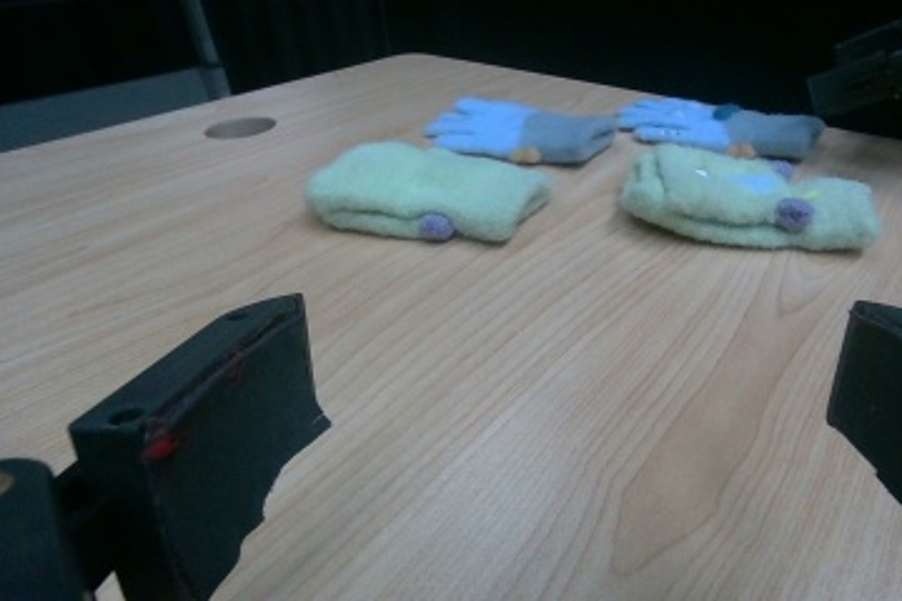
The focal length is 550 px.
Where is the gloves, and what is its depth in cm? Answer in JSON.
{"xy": [422, 191], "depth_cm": 26.3}
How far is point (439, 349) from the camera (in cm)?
19.7
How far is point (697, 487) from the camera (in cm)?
14.9
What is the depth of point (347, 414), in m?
0.172
